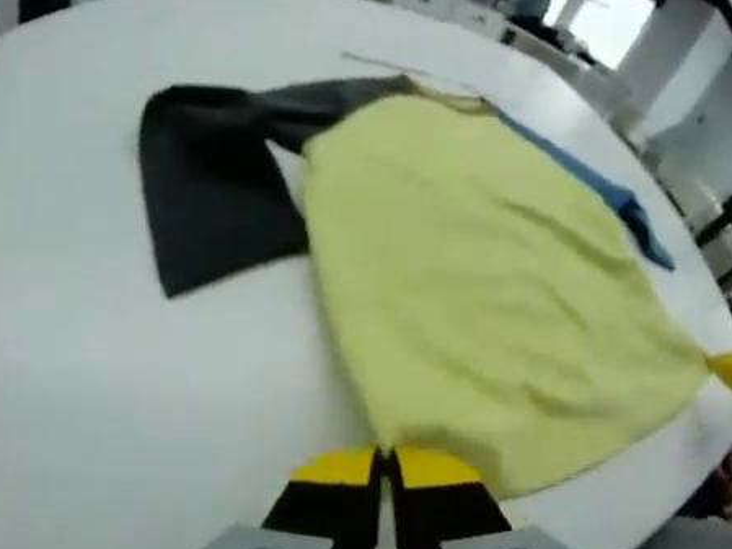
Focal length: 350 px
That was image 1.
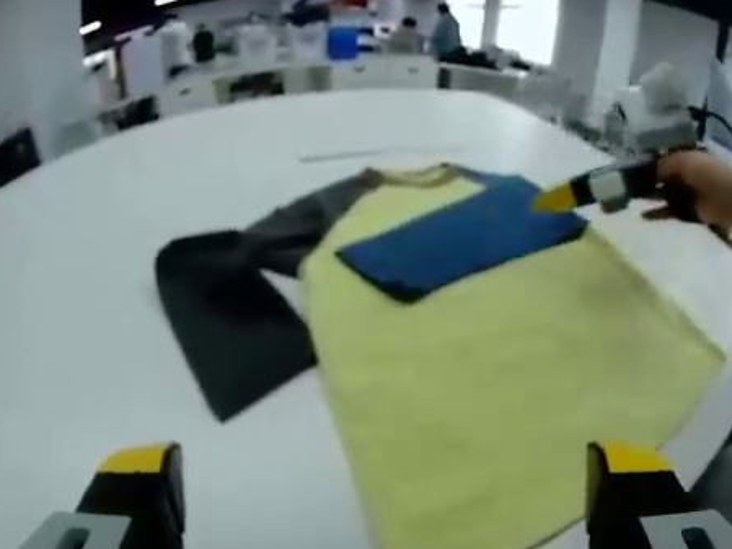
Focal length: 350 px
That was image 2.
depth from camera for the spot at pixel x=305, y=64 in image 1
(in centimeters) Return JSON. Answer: {"value_cm": 35.2}
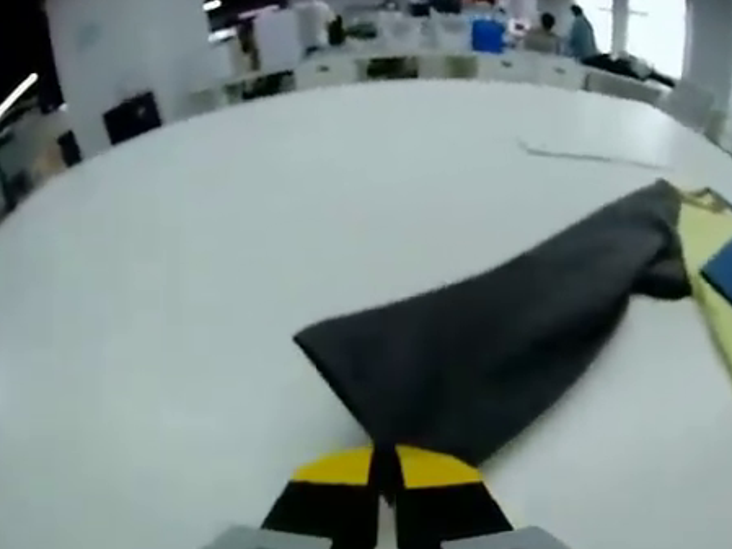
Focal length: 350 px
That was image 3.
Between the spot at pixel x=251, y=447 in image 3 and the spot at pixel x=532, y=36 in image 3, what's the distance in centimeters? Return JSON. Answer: {"value_cm": 459.3}
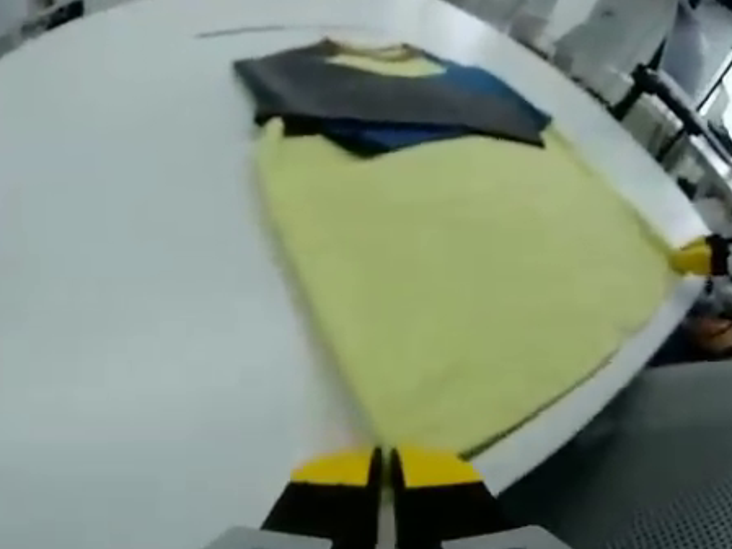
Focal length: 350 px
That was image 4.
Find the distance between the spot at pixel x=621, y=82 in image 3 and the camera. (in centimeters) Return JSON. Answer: {"value_cm": 176.2}
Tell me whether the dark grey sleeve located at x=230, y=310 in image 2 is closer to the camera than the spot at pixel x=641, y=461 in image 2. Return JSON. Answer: {"value": false}
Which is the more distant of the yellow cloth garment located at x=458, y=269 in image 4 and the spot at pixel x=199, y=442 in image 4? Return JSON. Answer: {"value": "yellow cloth garment located at x=458, y=269 in image 4"}
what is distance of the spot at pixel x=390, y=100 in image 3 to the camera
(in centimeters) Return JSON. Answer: {"value_cm": 67.0}
